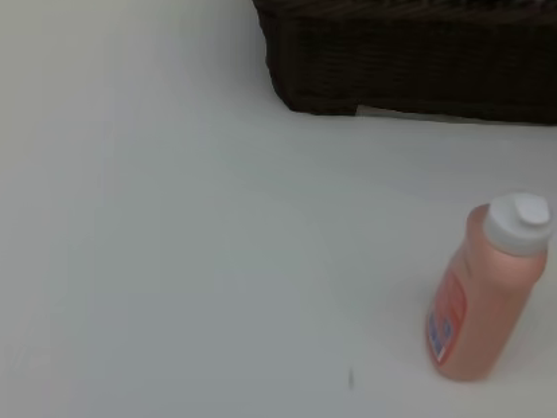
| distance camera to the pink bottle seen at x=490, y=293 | 0.350 m |
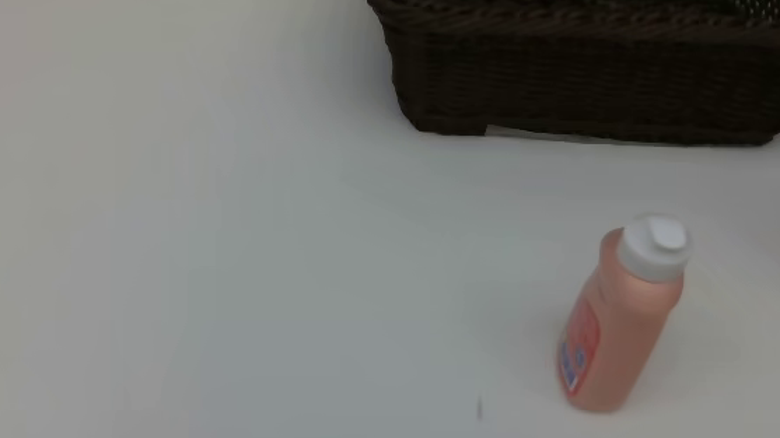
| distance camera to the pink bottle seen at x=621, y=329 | 0.355 m |
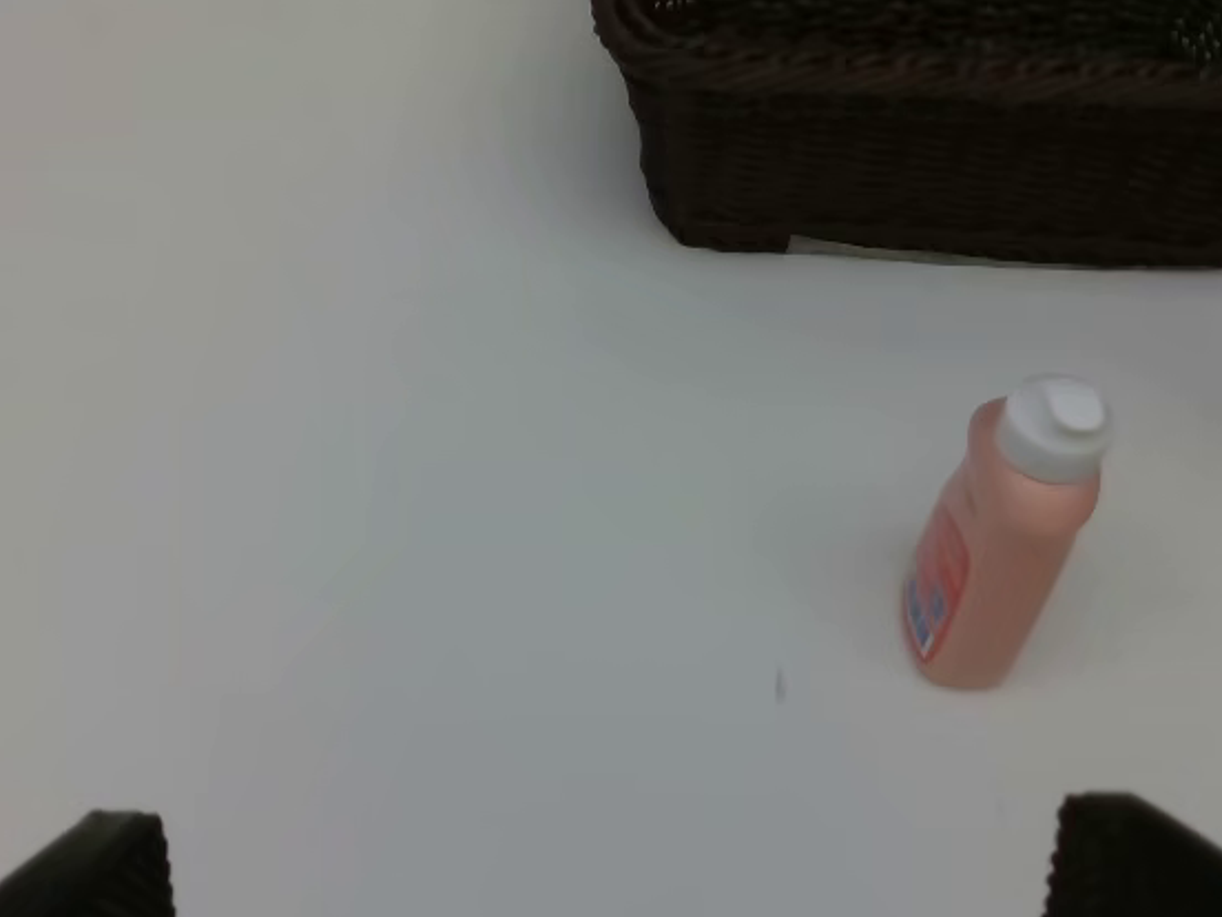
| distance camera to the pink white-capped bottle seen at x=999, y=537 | 0.351 m |
